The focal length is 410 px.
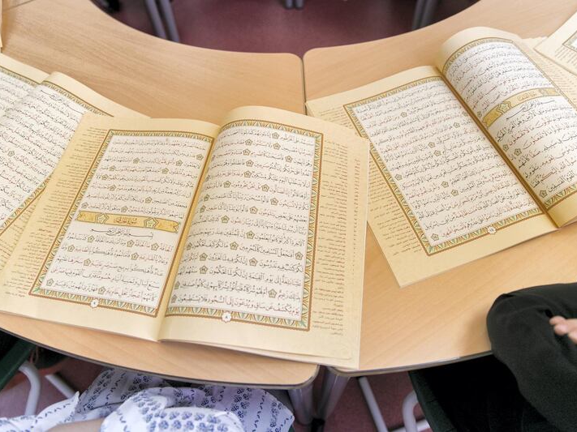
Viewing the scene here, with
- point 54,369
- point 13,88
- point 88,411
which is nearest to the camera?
point 88,411

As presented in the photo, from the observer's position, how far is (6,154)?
0.66m

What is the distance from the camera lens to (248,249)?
0.55 m

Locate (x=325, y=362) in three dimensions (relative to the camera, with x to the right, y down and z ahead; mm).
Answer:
(45, 182, 506)

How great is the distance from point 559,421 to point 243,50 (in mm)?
1815

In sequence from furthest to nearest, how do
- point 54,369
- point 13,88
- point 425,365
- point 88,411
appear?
point 54,369 → point 13,88 → point 88,411 → point 425,365

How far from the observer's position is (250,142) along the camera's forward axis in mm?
630

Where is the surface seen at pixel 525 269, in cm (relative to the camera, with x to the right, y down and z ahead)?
(33, 8, 58)

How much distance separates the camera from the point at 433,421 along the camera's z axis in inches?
26.3

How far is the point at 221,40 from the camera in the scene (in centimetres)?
194

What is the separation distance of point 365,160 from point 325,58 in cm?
28

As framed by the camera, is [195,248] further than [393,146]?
No

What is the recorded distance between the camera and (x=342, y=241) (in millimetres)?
597

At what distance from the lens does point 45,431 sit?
23.1 inches

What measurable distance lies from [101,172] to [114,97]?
7.6 inches

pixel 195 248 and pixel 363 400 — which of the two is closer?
pixel 195 248

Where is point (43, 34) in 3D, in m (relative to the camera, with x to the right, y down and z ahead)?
(-0.53, -0.39, 0.87)

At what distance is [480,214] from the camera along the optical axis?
0.61 metres

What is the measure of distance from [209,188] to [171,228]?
8 centimetres

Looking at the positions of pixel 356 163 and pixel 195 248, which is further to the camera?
pixel 356 163

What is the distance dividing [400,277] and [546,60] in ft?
1.79

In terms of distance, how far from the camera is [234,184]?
0.59 m

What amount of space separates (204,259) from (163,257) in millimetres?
76
